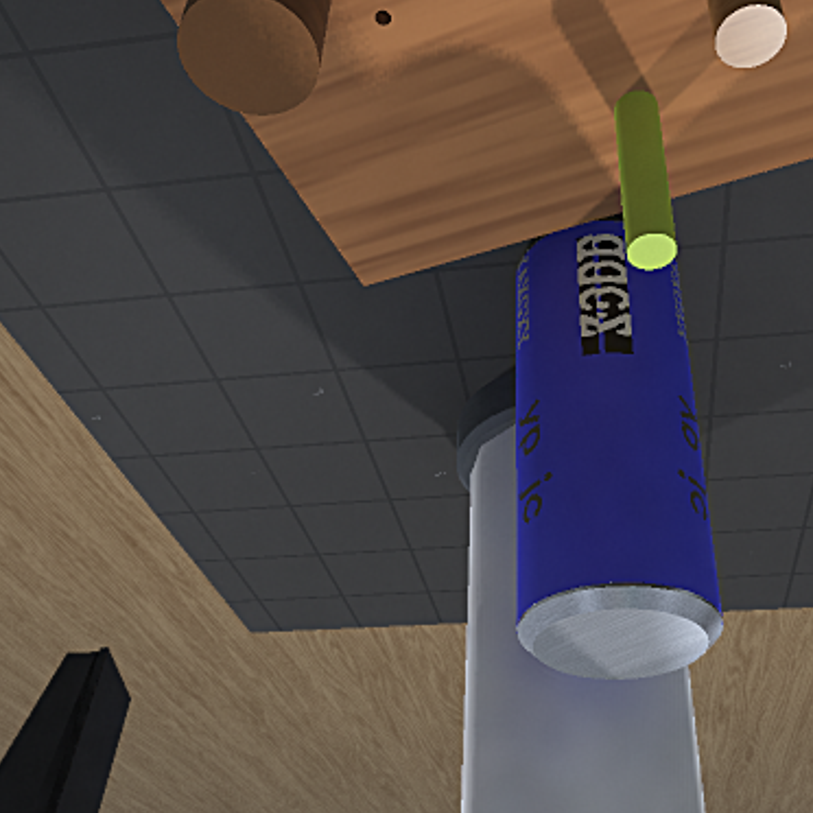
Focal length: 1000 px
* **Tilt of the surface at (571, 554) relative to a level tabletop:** 90°
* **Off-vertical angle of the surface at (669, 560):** 0°
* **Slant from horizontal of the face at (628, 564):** 90°
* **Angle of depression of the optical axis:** 37°
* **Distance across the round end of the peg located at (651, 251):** 1 cm
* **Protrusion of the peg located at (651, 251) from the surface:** 5 cm
